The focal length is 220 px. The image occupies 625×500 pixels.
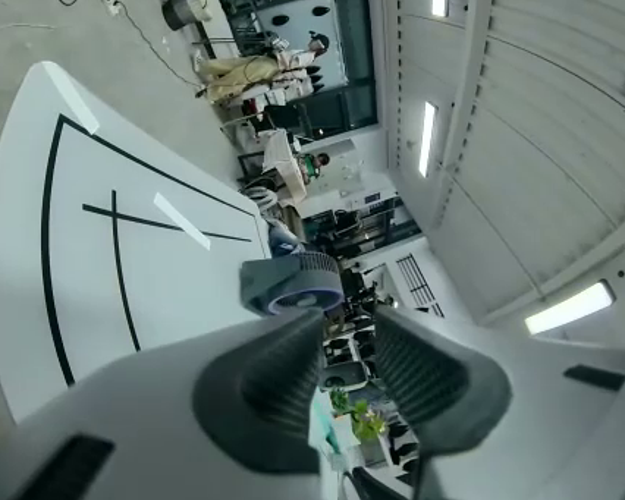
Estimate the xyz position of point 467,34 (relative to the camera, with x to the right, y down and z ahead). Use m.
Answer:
(1.330, -1.878, 1.060)

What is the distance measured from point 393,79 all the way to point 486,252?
328.5 centimetres

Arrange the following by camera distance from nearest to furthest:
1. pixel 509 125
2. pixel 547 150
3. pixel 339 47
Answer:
pixel 547 150, pixel 509 125, pixel 339 47

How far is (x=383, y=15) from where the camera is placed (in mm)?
2014

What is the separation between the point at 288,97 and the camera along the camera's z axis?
3002 mm

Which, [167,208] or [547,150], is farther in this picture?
[547,150]

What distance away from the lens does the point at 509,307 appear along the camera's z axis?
2152 mm

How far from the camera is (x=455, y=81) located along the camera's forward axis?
1.735m

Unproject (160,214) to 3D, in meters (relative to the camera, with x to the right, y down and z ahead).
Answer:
(-0.208, -0.039, 0.279)

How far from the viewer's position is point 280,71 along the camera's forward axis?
2.193m

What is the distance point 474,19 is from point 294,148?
98.12 inches

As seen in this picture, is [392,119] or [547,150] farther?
[392,119]

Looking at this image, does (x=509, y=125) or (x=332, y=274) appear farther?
(x=509, y=125)

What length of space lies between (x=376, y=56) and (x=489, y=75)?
91.75 inches

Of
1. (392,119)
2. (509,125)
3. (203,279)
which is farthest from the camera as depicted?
(392,119)

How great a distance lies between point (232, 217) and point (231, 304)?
7.74 inches

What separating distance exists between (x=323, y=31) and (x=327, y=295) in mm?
4061

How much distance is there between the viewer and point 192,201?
14.04 inches

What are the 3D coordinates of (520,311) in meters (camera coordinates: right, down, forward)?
(2.590, 0.952, 2.139)

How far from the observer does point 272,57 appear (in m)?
2.117

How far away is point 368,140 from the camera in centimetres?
388.8

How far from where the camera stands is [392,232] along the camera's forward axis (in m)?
4.948

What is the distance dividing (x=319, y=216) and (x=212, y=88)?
11.422 ft
